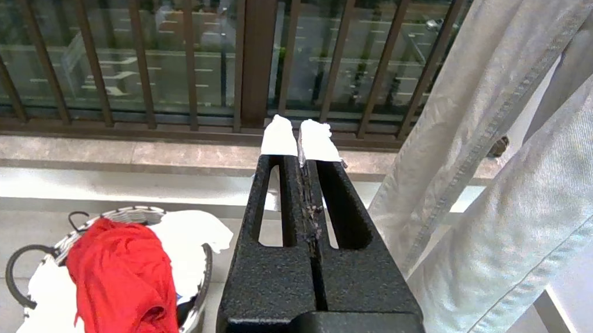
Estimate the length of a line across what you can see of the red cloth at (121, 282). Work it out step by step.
True size ≈ 19.5 cm
Edge pixels: (76, 285), (172, 279)
Size in pixels = √((172 - 76)² + (285 - 279)²) = 96 px
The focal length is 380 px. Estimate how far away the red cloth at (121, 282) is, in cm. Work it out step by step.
Distance = focal length · true size / size in pixels = 380 · 19.5 / 96 = 77.2 cm
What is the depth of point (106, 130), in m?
1.198
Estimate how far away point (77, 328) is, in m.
0.767
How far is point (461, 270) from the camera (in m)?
0.432
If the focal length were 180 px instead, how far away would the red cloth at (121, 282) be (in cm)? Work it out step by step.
Distance = focal length · true size / size in pixels = 180 · 19.5 / 96 = 36.6 cm
